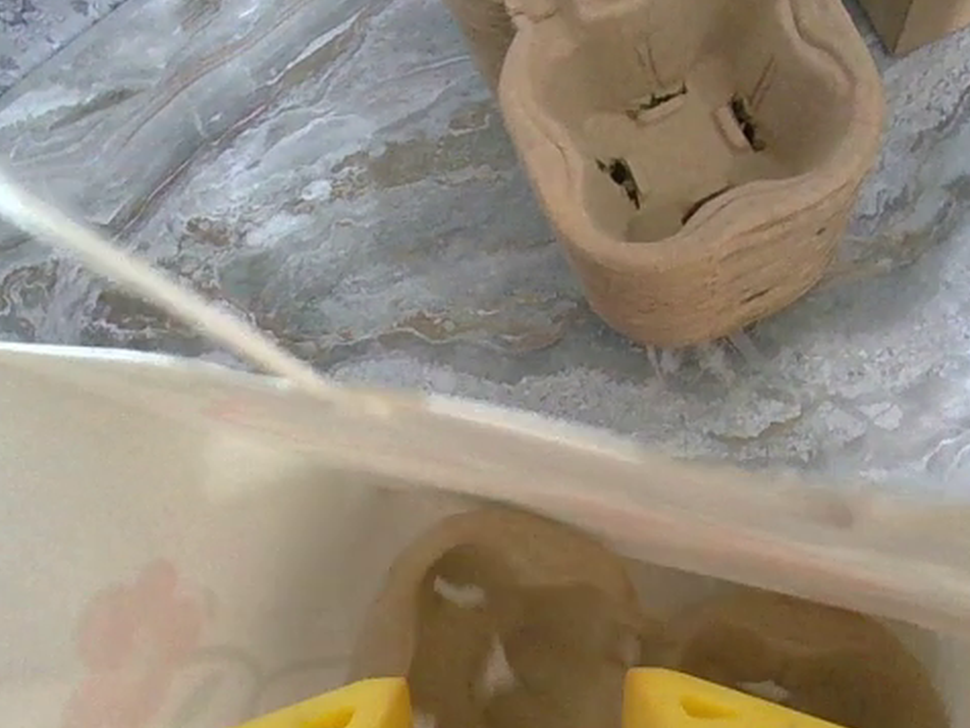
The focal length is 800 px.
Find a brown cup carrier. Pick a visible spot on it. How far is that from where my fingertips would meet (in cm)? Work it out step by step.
Where the fingertips would meet: pixel (519, 714), depth ≈ 9.3 cm
Brown cup carrier: pixel (681, 70), depth ≈ 28.3 cm
Ahead = object depth − fingertip depth = 28.3 − 9.3 = 19.0 cm
Right of the fingertips ≈ 6.0 cm
Down from the fingertips ≈ -15.8 cm
Straight-line distance = √(ahead² + right² + down²) = √(19.0² + 6.0² + (-15.8)²) = 25.4 cm
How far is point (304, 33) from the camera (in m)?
0.458
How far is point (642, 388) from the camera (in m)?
0.363
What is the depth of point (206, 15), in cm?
48.1
